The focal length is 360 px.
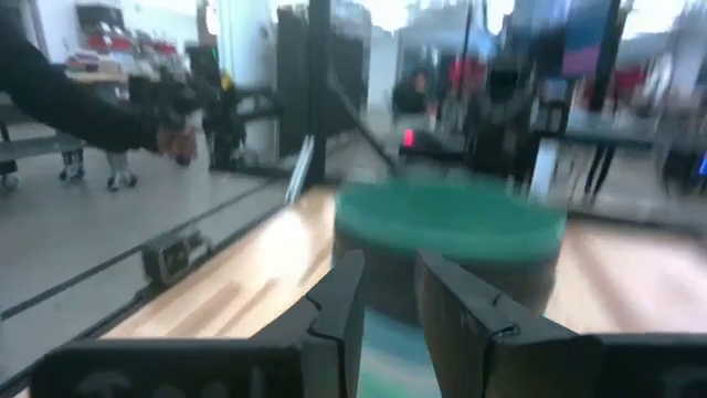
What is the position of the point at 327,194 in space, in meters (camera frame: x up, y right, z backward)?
(0.015, -0.058, -0.781)

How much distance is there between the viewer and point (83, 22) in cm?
355.4

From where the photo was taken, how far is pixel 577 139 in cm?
97.0

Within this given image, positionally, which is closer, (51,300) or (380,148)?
(380,148)

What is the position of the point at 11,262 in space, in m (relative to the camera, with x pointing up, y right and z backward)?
(-0.342, -1.899, -1.967)

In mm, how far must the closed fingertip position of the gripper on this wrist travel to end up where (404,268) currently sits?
84

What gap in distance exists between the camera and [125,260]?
2.039m

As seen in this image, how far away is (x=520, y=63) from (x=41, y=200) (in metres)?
3.567

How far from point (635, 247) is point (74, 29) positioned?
15.541 ft

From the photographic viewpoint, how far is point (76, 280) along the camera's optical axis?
1827 mm

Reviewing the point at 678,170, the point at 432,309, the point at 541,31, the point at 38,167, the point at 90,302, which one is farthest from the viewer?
the point at 678,170

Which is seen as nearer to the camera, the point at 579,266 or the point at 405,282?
the point at 405,282

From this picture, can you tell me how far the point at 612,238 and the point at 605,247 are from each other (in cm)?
5.4

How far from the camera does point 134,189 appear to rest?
3.159 m

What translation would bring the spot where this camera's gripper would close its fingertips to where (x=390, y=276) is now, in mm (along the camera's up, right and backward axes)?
(-23, 9, -86)

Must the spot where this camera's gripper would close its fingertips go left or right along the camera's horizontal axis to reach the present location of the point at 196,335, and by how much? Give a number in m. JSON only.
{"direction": "left", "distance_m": 0.164}

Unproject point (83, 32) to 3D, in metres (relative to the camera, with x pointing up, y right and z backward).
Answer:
(1.691, -2.728, -3.569)

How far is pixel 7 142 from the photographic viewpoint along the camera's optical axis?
273.9 centimetres

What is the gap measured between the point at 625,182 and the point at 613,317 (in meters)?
4.569

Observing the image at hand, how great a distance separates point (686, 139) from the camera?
4.087m

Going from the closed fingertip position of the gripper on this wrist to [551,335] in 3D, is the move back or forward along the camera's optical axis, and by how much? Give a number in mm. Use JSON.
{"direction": "back", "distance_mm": 51}

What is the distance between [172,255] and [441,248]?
351 mm

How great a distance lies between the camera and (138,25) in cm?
376.6

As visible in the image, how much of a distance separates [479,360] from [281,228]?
0.550 m

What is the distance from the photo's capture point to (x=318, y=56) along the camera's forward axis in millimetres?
728

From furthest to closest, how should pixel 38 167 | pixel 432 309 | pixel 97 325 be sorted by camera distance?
pixel 38 167 > pixel 97 325 > pixel 432 309

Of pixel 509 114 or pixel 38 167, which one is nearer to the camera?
pixel 509 114
